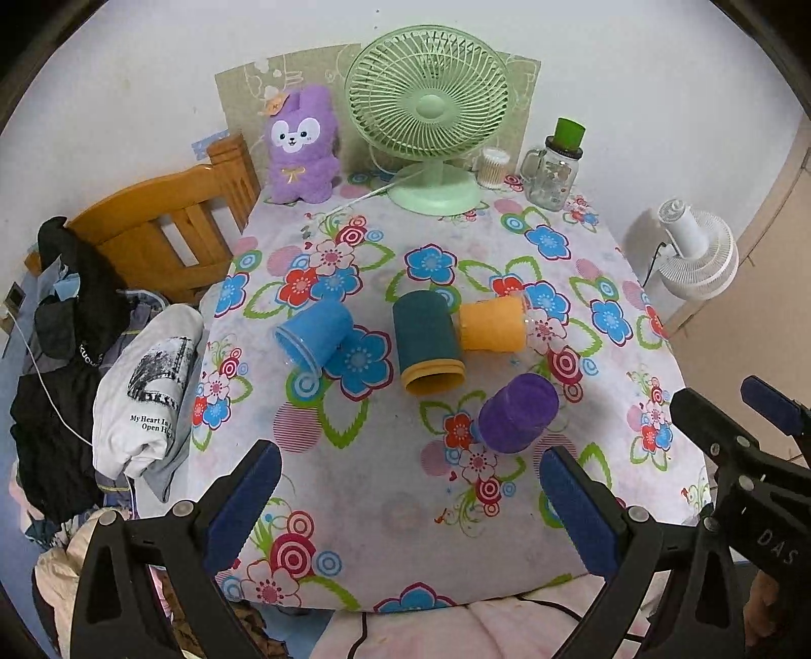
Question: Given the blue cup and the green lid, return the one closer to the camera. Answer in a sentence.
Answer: Looking at the blue cup and the green lid, what sits nearer the lens is the blue cup.

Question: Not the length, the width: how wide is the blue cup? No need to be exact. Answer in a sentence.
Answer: The breadth of the blue cup is about 6 cm.

